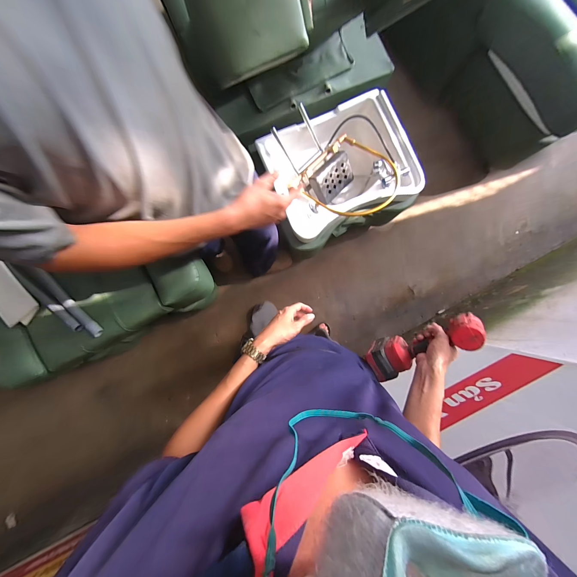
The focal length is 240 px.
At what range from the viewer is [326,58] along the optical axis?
1061mm

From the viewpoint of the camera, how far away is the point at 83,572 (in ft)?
0.53

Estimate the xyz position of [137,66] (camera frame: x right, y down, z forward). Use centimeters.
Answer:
(-18.9, -27.8, 30.6)

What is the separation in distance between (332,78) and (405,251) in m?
0.94

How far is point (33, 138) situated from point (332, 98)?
1.17 m

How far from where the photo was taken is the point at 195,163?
448 millimetres

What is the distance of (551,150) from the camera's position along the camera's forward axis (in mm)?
1453

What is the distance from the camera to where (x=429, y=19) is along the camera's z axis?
3.865 feet

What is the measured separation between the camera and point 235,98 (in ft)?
3.41

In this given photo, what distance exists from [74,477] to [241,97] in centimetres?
209.4

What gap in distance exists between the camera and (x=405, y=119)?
1.61 metres

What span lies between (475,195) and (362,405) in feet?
5.53

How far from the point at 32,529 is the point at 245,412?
199.8cm

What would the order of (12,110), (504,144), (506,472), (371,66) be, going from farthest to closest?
(504,144), (371,66), (506,472), (12,110)

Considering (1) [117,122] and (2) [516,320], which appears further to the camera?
(2) [516,320]

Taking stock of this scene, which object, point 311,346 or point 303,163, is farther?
point 303,163

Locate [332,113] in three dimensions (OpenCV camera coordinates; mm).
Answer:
(197, -792, 1104)

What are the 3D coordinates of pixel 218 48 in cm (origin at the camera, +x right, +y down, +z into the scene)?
(-12.8, -44.0, 44.7)

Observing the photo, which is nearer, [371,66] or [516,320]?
[516,320]

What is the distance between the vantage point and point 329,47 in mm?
1055

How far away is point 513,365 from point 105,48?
1027mm

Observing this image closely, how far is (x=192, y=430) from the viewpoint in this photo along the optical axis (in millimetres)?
403

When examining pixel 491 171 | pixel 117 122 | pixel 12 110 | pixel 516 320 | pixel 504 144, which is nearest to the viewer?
pixel 12 110
